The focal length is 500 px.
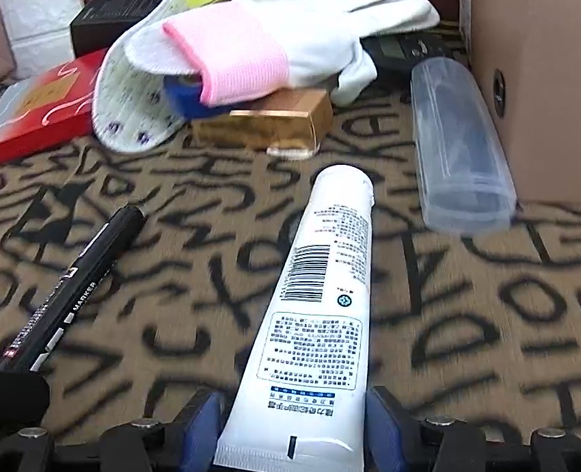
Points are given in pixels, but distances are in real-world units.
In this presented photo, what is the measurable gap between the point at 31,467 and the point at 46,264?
0.188m

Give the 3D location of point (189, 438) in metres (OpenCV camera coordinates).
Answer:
(-0.020, 0.040, 0.095)

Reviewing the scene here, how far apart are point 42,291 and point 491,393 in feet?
0.651

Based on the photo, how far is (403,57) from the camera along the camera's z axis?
1.083ft

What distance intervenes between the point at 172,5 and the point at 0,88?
0.280 m

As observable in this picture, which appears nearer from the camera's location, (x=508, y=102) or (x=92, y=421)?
(x=92, y=421)

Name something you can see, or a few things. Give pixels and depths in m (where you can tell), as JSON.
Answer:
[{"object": "white tube", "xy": [315, 320], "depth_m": 0.146}, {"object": "clear plastic case", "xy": [462, 150]}]

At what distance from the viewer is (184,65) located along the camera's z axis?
0.281 metres

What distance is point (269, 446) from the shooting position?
0.118 meters

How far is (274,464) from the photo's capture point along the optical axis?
11.7 cm

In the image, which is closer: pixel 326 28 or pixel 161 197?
pixel 161 197

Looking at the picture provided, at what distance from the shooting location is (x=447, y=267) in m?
0.208

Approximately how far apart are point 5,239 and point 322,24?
231 millimetres

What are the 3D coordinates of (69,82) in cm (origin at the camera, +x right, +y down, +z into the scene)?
(-16.8, -12.0, 35.4)

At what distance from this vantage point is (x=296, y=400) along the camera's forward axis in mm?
126

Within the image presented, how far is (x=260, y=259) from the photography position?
0.222m

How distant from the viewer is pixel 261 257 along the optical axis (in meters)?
0.223

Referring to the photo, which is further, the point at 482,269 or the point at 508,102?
the point at 508,102
